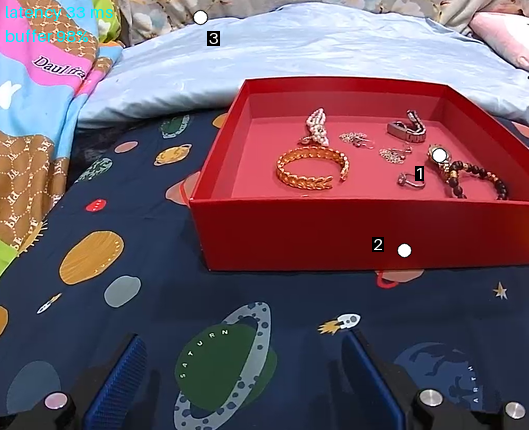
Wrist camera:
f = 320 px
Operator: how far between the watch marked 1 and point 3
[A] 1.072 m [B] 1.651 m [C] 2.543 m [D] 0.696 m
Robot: A
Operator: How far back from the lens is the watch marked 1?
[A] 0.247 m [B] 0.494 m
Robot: A
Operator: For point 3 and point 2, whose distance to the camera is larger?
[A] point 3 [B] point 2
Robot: A
